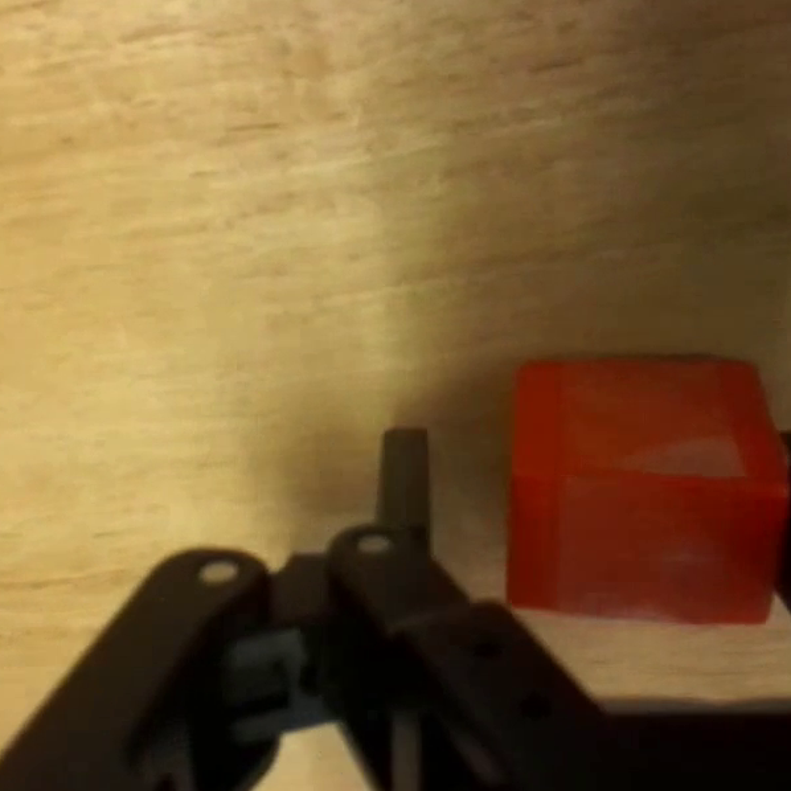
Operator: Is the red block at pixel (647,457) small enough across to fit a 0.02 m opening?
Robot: no
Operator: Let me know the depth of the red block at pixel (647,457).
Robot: about 14.3 cm
